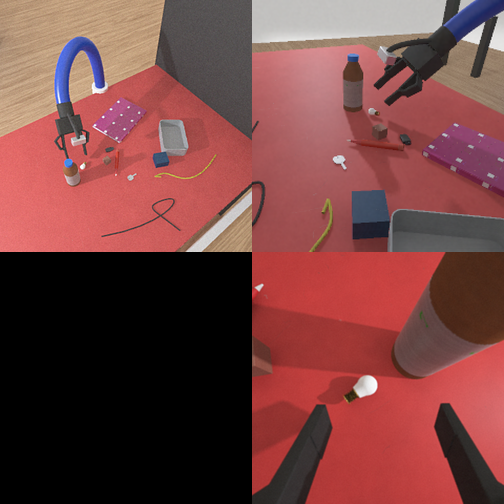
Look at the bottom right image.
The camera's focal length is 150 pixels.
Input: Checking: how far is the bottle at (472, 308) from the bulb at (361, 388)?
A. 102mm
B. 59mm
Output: A
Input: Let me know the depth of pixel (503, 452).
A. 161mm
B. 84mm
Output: A
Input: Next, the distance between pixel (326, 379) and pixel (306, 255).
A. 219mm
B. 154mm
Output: B
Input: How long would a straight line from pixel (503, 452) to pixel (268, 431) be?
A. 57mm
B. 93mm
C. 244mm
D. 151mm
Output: C
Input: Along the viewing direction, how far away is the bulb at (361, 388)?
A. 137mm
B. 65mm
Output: A
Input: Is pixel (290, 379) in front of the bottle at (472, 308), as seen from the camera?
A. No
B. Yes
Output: A
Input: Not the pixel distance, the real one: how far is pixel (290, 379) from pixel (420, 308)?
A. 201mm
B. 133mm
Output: B
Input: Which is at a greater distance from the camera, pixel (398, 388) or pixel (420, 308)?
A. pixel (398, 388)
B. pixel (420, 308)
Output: A
